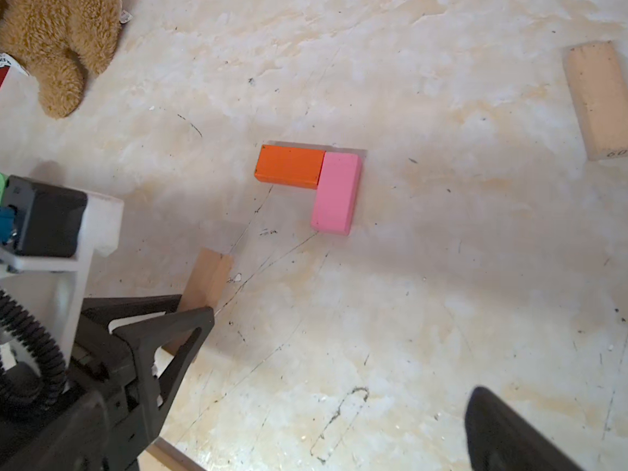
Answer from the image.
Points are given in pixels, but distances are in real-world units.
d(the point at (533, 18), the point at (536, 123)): 3 in
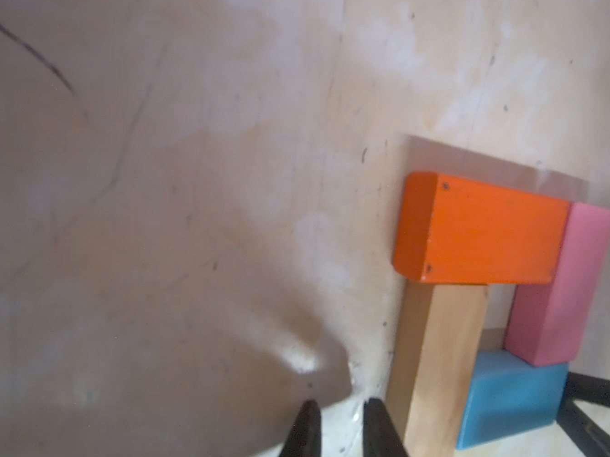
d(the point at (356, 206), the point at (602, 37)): 5 in
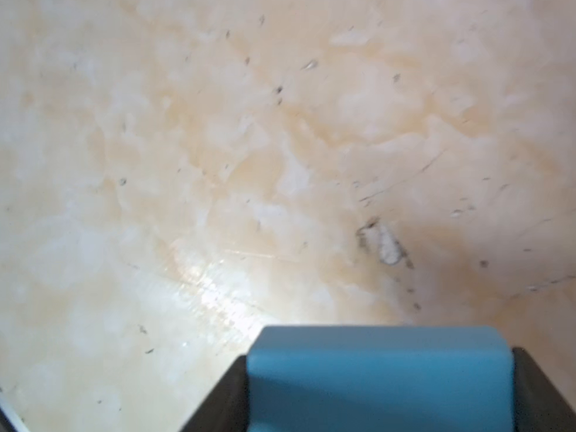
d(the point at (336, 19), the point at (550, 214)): 5 in
